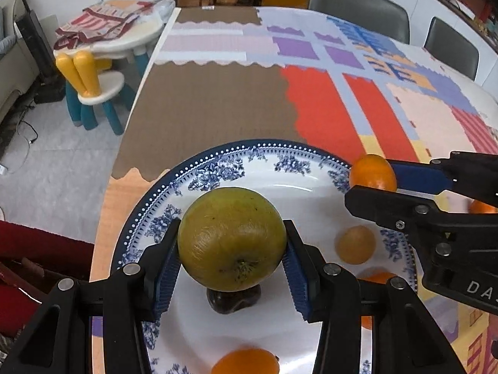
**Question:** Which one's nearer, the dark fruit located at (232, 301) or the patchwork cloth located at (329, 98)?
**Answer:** the dark fruit

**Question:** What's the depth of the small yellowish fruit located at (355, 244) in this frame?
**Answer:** around 0.133 meters

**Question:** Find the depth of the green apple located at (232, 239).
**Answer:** around 0.081 meters

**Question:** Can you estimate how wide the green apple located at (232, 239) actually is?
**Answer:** around 0.044 meters

